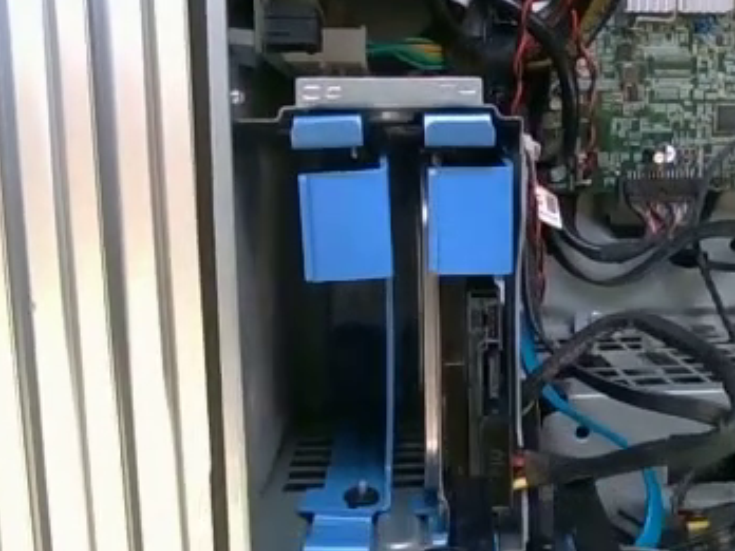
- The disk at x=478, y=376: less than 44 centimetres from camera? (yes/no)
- Yes.
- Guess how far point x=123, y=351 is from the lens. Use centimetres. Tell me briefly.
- The depth of point x=123, y=351 is 36.5 centimetres.
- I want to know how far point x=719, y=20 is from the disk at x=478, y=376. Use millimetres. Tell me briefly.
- The Euclidean distance from point x=719, y=20 to the disk at x=478, y=376 measures 206 millimetres.
